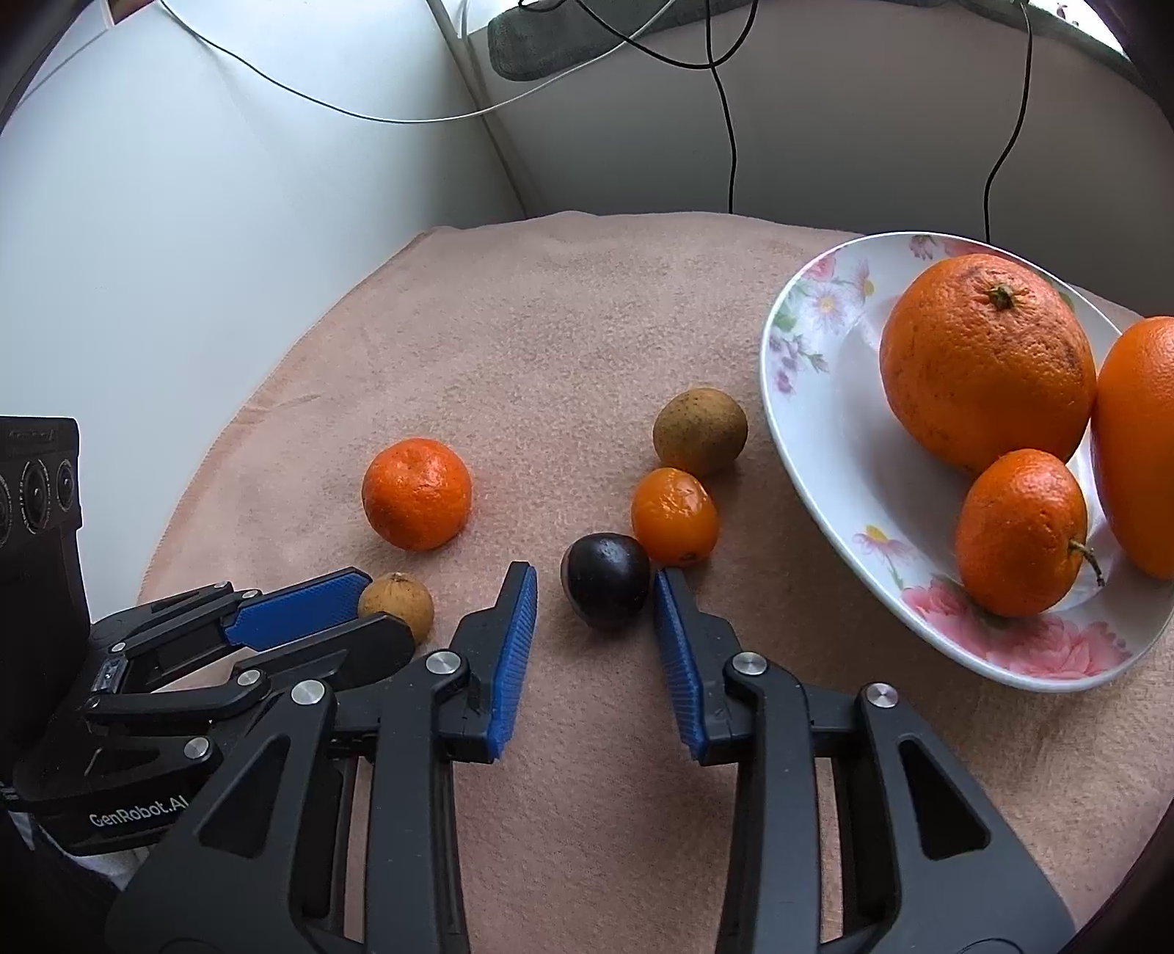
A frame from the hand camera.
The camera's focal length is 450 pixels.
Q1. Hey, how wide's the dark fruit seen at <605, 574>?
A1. Roughly 2.3 cm.

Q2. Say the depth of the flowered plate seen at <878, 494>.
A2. Roughly 10.5 cm.

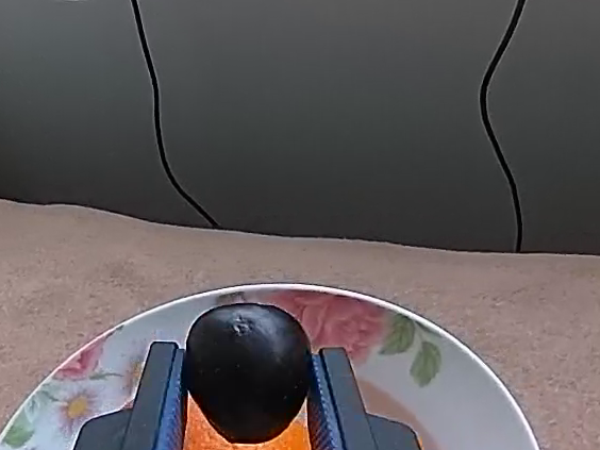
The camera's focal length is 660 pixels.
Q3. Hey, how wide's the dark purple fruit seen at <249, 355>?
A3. Roughly 2.2 cm.

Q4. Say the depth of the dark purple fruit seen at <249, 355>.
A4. Roughly 11.0 cm.

